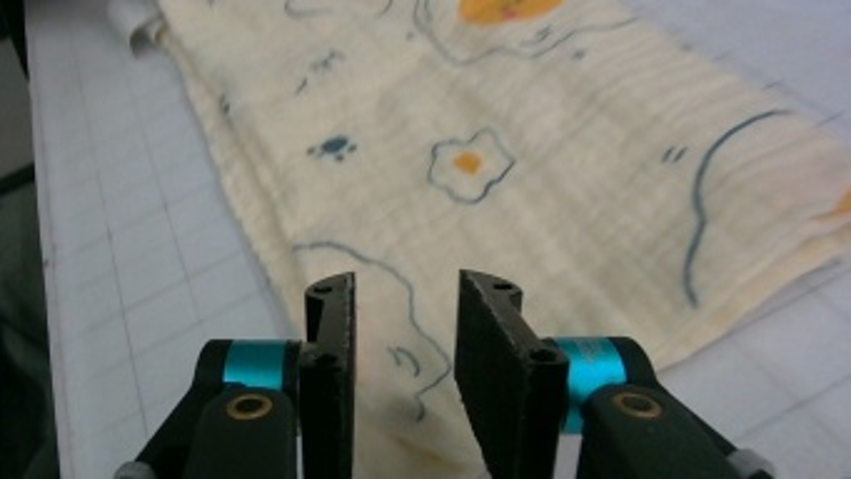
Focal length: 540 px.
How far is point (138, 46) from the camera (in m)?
0.278
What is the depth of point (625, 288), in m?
0.139
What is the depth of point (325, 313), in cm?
8.8
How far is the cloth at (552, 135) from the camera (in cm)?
17.4
